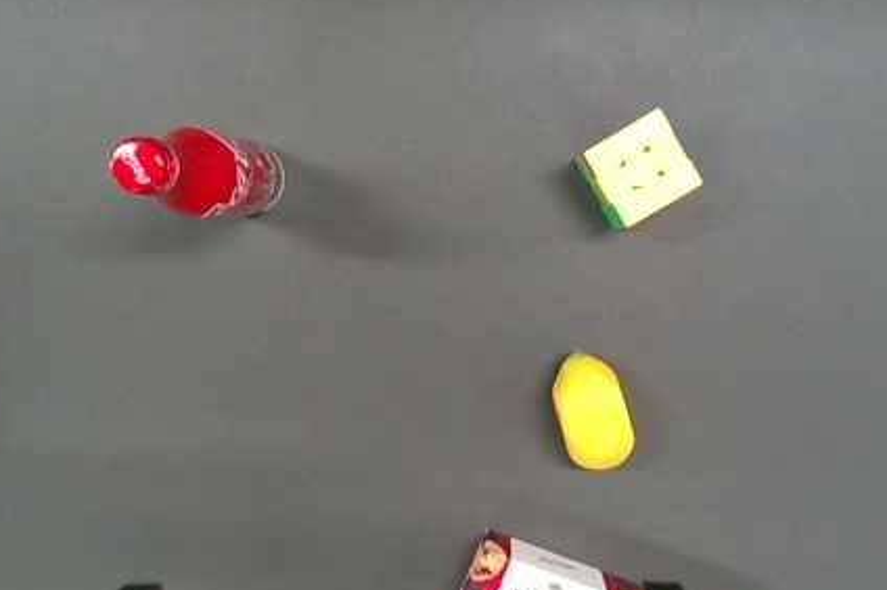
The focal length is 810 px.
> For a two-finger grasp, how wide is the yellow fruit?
0.045 meters
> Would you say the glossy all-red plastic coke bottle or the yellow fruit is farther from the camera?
the yellow fruit
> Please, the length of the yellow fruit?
0.082 meters
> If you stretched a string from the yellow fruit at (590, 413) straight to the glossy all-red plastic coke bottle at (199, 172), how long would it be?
0.292 meters
